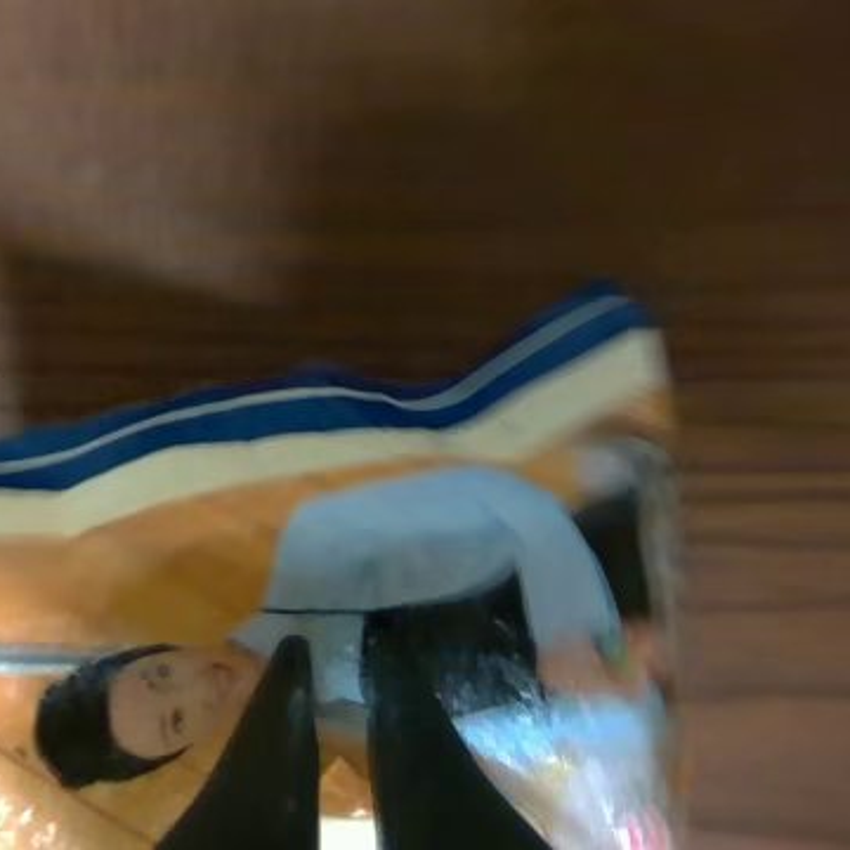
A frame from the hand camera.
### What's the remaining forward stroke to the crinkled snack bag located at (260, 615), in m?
Around 0.005 m forward.

